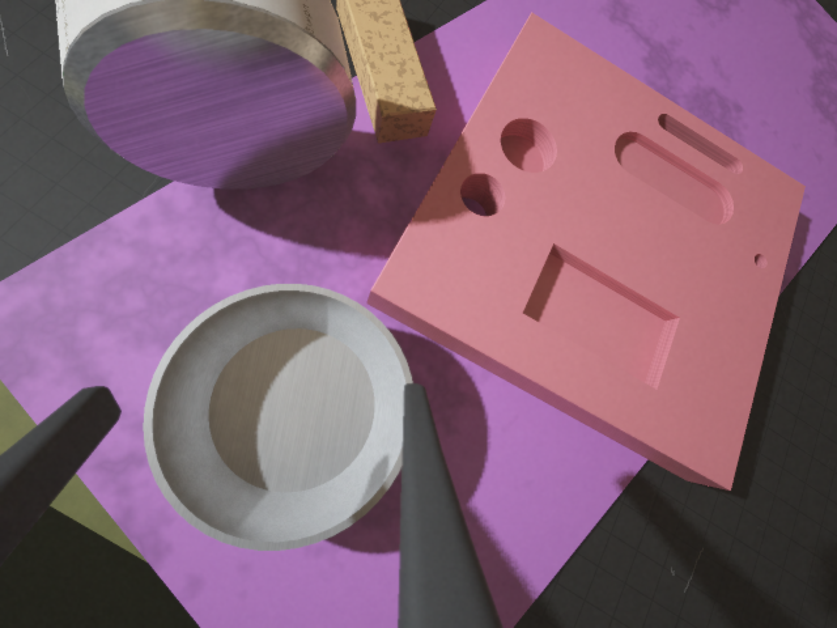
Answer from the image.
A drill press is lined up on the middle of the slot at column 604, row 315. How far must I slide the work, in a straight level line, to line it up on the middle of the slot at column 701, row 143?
11.1 cm.

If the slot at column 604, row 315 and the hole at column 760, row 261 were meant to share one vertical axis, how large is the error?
9.3 cm.

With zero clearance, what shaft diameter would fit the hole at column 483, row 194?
2.0 cm.

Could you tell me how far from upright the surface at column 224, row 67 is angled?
0 degrees.

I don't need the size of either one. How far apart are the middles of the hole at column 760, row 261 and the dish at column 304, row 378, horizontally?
22.4 cm.

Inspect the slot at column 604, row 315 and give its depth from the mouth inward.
0.8 cm.

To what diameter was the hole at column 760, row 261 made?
0.7 cm.

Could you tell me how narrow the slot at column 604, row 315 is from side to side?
3.5 cm.

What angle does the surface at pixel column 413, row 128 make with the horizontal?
90 degrees.

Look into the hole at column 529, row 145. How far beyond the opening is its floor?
1.3 cm.

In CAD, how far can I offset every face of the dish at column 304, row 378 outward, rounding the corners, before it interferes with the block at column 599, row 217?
1.0 cm.

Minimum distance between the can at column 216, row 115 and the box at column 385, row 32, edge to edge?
1.9 cm.

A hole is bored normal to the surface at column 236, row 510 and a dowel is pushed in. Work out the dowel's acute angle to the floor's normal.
66 degrees.

